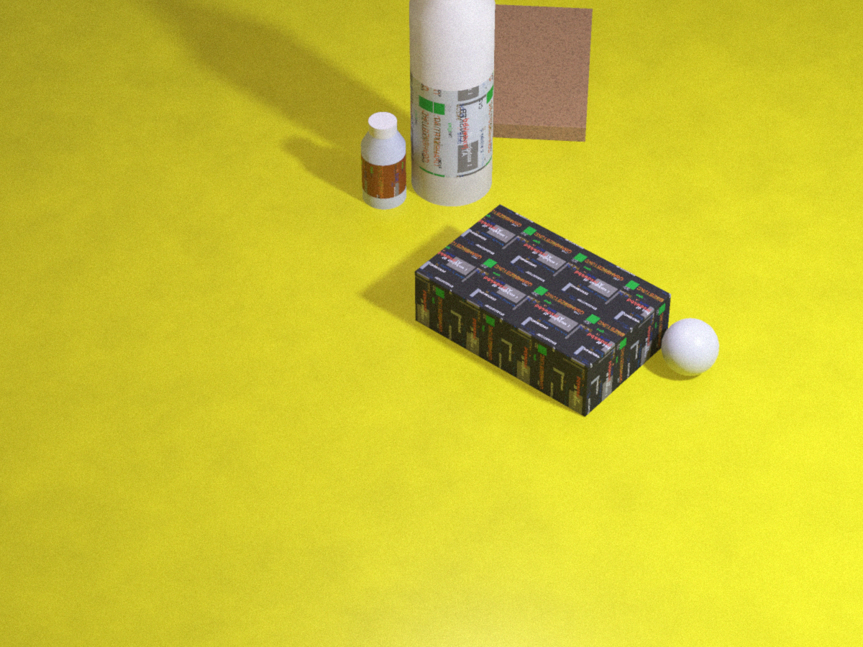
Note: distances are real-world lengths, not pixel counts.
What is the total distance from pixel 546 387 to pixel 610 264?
0.15m

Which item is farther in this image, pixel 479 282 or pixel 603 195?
pixel 603 195

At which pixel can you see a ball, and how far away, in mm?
(690, 346), 2202 mm

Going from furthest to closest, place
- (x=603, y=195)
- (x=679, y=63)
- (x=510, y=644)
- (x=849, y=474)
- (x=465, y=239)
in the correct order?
(x=679, y=63)
(x=603, y=195)
(x=465, y=239)
(x=849, y=474)
(x=510, y=644)

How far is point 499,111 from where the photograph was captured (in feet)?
8.27

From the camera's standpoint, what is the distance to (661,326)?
7.370ft

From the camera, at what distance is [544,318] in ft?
7.22

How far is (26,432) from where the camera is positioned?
2187mm

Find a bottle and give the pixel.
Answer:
(383, 163)

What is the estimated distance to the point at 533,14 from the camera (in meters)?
2.66

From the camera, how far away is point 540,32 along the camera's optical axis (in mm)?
2632

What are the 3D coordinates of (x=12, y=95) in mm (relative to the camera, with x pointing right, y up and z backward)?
(-479, 261, -2582)

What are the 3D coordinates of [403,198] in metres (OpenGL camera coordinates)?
(-0.030, 0.135, -2.437)

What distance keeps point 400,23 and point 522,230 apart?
482 millimetres

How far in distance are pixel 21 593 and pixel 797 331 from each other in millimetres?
816

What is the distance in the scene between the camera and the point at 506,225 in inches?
90.74

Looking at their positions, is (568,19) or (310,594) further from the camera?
(568,19)

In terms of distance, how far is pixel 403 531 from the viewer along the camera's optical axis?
6.860ft

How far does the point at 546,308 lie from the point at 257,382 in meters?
0.29
